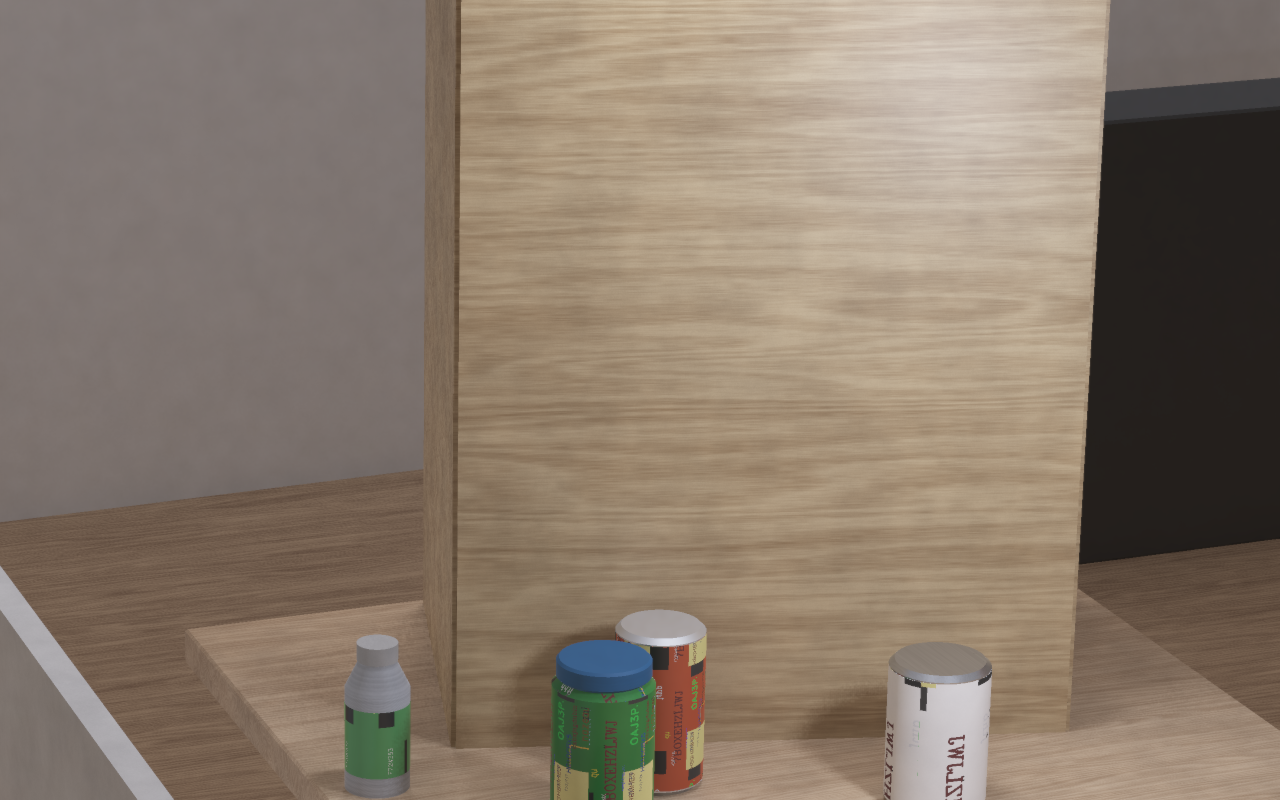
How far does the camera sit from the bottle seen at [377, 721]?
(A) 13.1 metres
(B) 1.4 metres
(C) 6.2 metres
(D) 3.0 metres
(D)

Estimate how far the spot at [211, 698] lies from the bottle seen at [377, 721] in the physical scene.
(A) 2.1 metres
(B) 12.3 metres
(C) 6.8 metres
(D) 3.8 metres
(A)

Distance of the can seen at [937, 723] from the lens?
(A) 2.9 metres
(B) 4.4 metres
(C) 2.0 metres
(A)

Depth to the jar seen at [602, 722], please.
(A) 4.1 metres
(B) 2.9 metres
(B)

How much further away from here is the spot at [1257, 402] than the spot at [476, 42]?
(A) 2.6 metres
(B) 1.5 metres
(A)

